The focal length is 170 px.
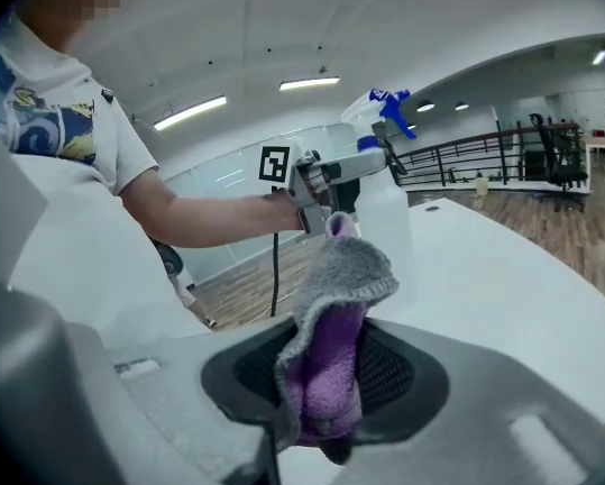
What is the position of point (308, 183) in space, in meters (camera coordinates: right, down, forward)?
(0.007, -0.082, 0.228)

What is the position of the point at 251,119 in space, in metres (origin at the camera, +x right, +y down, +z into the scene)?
(-1.132, -2.522, 3.039)

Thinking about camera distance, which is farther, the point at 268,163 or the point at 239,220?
the point at 239,220

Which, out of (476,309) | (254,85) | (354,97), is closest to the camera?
(476,309)

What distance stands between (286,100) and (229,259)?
12.016 ft

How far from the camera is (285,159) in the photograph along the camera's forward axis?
0.219 m

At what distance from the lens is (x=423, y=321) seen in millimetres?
227

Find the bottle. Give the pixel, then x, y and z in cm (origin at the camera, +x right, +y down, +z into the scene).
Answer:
(385, 173), at (11.0, -9.3, 19.9)

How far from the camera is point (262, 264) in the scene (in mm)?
3014

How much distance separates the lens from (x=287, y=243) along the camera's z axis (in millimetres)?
3616

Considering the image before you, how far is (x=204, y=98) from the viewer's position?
2.384 meters

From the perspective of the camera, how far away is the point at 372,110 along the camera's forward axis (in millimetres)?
178

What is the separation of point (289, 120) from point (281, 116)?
19.7 cm

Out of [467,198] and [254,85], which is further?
[254,85]

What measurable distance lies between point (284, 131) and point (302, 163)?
3.810 m

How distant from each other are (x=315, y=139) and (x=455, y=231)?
3.844m

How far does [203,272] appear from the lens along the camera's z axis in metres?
3.414

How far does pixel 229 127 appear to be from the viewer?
2.976 metres
